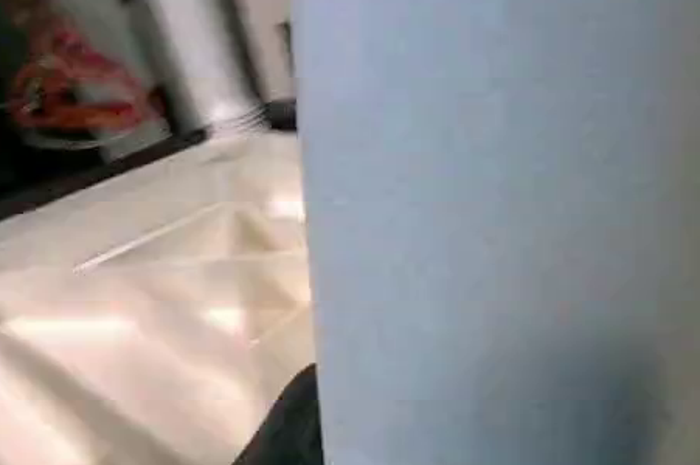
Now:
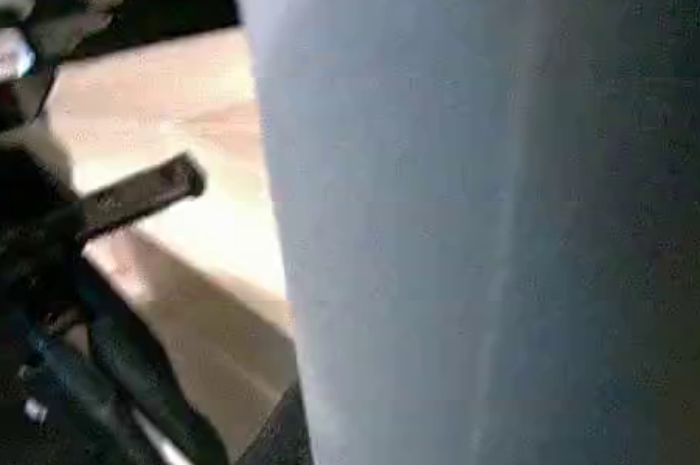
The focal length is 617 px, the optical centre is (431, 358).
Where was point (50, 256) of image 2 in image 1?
out of view
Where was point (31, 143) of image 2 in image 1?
out of view
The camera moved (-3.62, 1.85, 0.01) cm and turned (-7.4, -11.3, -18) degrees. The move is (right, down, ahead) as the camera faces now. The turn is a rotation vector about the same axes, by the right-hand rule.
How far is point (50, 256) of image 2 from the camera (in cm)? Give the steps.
In image 1: out of view, so can't triangulate
Estimated depth ≈ 18.7 cm
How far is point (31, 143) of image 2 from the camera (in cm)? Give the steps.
In image 1: out of view, so can't triangulate
Estimated depth ≈ 19.3 cm
